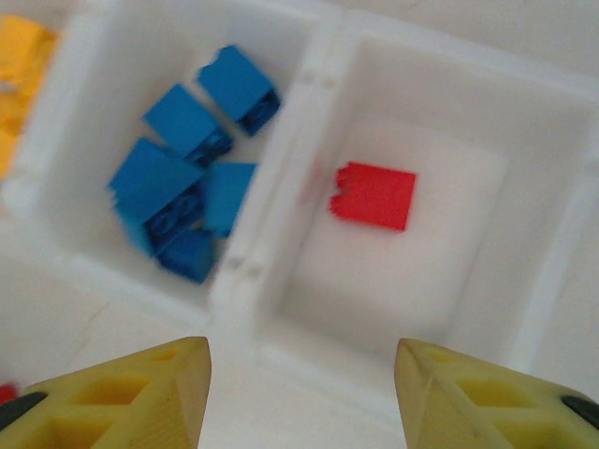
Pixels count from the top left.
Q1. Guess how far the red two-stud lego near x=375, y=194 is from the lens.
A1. Roughly 0.199 meters

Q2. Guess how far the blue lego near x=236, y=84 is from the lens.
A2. Roughly 0.214 meters

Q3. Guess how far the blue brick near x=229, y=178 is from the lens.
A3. Roughly 0.208 meters

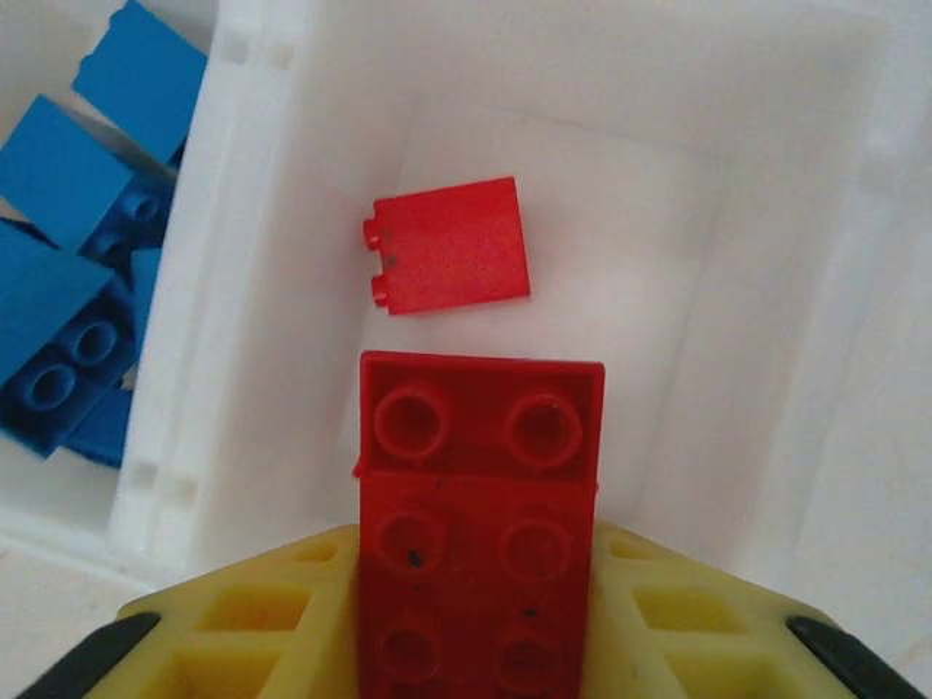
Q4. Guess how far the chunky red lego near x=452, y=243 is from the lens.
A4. Roughly 0.153 meters

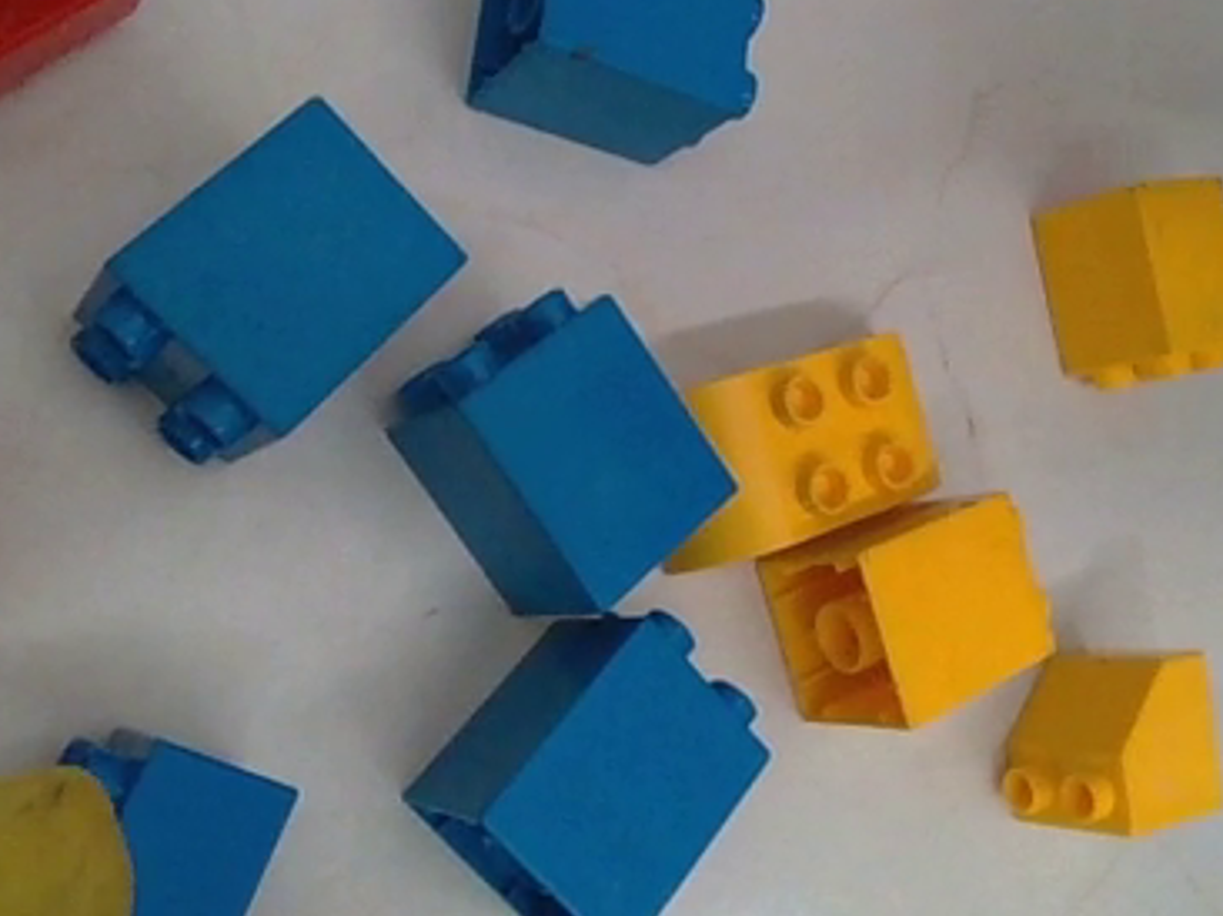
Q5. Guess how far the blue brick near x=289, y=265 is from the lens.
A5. Roughly 0.178 meters

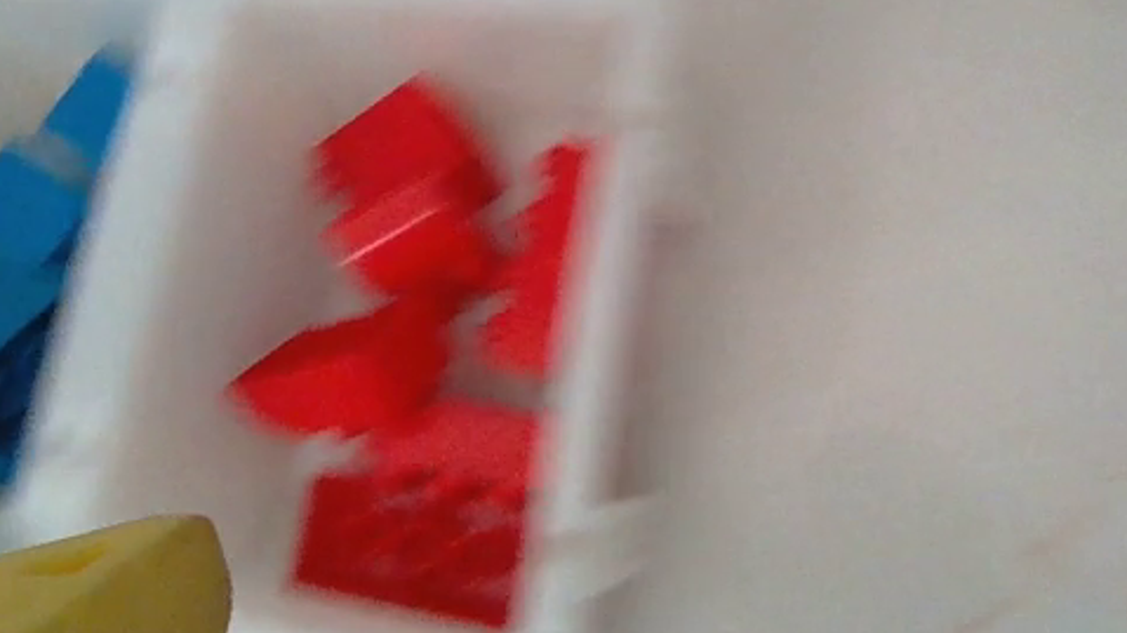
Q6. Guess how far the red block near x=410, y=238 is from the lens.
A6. Roughly 0.246 meters

